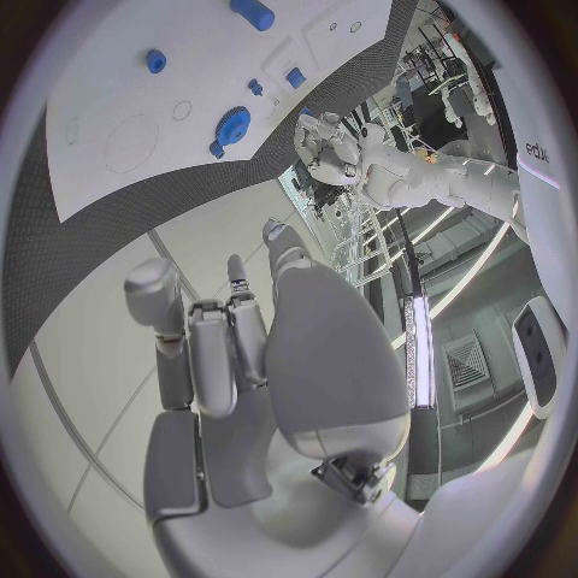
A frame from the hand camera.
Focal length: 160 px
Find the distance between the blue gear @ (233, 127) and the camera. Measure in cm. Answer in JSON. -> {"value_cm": 19.2}
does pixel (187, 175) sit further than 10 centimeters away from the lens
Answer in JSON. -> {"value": true}
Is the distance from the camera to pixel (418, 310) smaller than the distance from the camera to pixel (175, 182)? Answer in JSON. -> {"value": false}
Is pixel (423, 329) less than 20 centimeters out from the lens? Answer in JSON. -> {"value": false}
